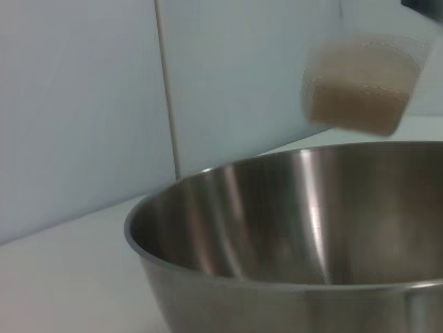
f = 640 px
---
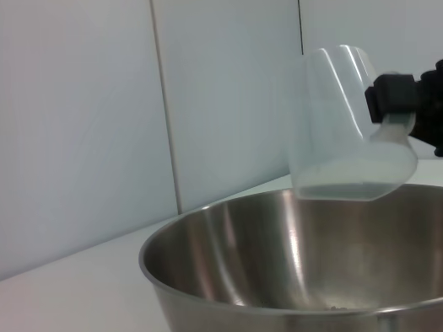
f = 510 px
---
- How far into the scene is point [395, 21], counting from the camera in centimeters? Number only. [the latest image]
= 86.3
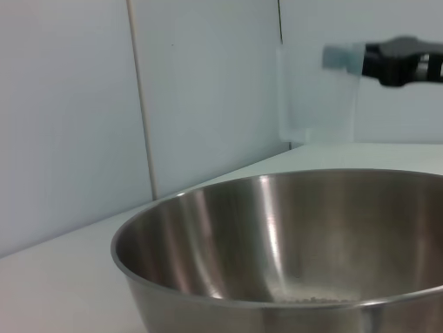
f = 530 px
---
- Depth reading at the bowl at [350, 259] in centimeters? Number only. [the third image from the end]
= 40.4
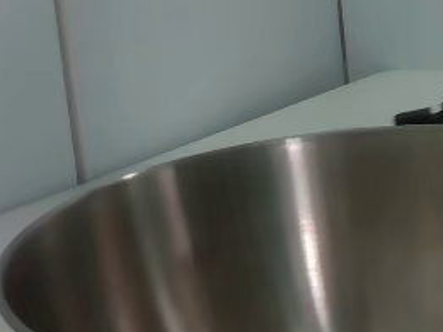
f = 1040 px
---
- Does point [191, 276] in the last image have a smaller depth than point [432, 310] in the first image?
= no
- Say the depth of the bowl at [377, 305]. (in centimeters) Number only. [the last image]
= 39.9
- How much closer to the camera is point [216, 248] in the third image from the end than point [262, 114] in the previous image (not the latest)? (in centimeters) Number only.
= 57.5
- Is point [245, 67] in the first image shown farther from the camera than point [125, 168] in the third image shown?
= yes
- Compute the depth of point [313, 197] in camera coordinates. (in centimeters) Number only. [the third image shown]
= 40.3
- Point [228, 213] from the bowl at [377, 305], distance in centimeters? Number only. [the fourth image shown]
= 6.5
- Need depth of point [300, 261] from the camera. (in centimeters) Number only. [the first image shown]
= 40.6
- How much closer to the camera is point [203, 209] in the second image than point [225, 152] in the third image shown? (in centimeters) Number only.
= 49.1
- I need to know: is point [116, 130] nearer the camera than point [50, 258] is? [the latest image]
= no
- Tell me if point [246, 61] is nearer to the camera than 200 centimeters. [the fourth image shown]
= yes
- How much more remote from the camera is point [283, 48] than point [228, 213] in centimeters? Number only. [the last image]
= 54.7
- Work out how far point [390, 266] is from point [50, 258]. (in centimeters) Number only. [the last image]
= 13.5
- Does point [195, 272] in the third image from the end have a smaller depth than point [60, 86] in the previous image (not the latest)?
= yes
